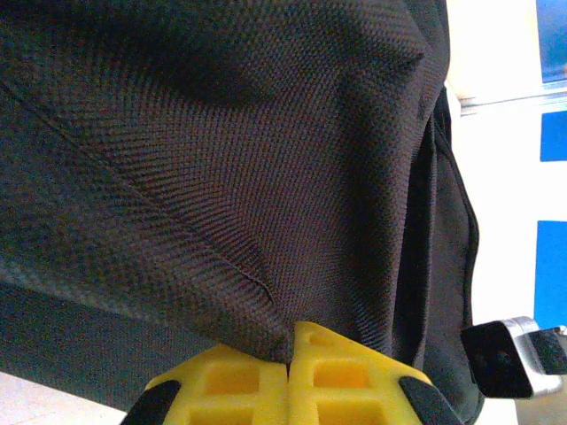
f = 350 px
Need depth of the point at (305, 337) from the camera.
8.1 cm.
quick q: the point at (535, 198) farther from cam than the point at (376, 371)? Return a boolean.
True
Ranking the point at (124, 291) and the point at (535, 159) by distance from the camera, which comes out farther?
The point at (535, 159).
Measure how far the point at (535, 159) and the point at (305, 337) are from each other.
76.2 cm.
Roughly how much farther back than the point at (515, 318) is the point at (554, 231)?
42.8 cm.
Can you estimate how far the point at (376, 371) is from the point at (535, 198)?
74.4 cm.
Measure the straight-line distance from the point at (124, 291) to the point at (554, 231).
76.7 cm.
